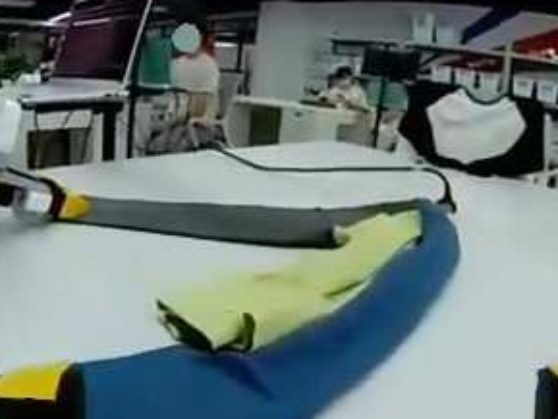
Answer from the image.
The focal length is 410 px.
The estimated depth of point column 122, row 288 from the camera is twenty-nine centimetres.
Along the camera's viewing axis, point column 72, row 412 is nine centimetres out.
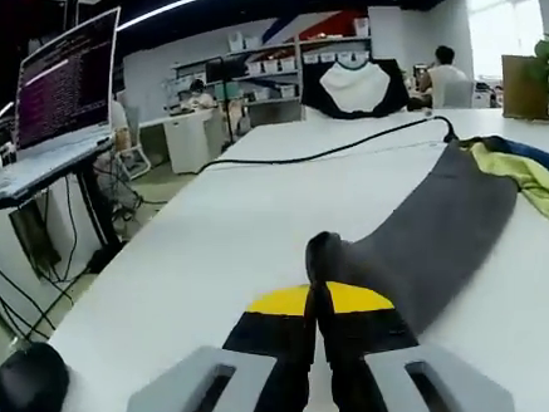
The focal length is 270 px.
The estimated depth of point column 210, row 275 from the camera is twenty-two centimetres.
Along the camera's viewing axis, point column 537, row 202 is nineteen centimetres out.
